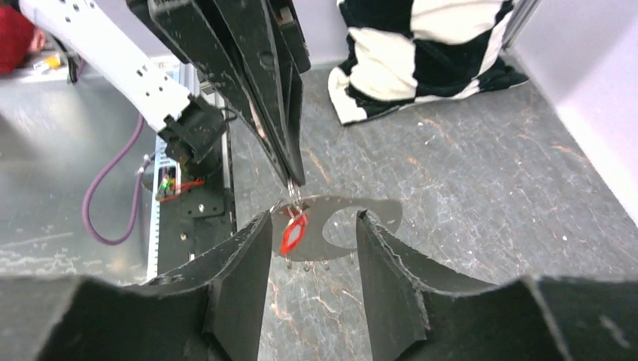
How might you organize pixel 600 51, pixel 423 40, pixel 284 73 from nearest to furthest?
1. pixel 284 73
2. pixel 423 40
3. pixel 600 51

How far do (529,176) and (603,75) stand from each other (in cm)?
25.0

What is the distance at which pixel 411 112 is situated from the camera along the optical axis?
67.7 centimetres

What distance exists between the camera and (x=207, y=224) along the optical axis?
20.43 inches

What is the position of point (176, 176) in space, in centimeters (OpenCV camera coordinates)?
(-24.2, -0.9, 55.6)

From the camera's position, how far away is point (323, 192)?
0.57m

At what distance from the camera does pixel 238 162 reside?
0.59 m

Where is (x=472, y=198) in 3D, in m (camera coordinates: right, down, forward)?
(0.278, 0.030, 0.583)

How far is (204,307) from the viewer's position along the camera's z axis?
6.1 cm

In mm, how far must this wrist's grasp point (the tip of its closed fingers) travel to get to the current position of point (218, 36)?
100

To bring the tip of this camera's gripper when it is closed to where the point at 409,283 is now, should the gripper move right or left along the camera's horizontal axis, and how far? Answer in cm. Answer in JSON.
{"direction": "right", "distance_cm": 2.2}

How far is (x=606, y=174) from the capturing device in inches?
24.76

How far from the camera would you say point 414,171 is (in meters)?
0.60

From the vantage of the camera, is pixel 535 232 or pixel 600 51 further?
pixel 600 51

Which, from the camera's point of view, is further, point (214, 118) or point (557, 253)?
point (557, 253)

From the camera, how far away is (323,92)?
687mm

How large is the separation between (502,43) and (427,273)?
0.95m

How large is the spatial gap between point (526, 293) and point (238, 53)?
0.545ft

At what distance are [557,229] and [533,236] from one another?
0.05m

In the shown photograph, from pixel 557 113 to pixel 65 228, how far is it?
96.5 centimetres

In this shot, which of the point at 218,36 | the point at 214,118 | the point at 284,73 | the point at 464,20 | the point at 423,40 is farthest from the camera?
the point at 423,40

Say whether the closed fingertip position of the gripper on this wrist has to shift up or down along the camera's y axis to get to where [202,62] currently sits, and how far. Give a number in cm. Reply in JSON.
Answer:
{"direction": "up", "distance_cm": 7.7}

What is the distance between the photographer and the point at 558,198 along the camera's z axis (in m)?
0.60

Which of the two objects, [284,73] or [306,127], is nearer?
[284,73]

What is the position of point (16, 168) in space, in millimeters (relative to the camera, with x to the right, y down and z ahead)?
(-507, -22, 544)

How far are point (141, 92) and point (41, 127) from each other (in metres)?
0.33

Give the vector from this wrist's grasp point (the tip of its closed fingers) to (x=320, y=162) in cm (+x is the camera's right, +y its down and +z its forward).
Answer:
(0.8, -5.1, 44.8)
